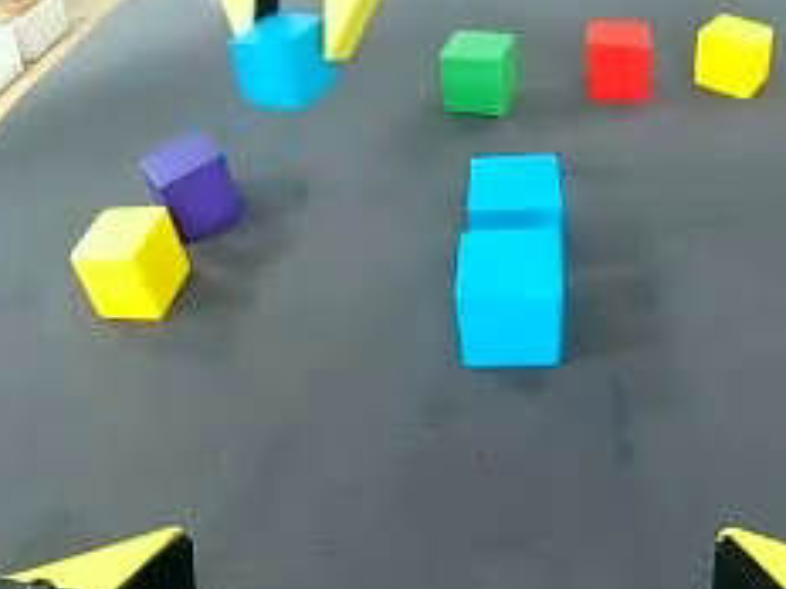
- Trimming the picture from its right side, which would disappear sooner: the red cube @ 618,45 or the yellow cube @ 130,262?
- the red cube
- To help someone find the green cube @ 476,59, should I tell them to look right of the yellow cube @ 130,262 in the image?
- yes
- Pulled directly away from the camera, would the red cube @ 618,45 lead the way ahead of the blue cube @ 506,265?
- yes
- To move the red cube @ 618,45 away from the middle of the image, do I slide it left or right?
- right
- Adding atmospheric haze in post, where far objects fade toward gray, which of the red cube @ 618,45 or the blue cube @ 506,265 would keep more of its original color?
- the blue cube
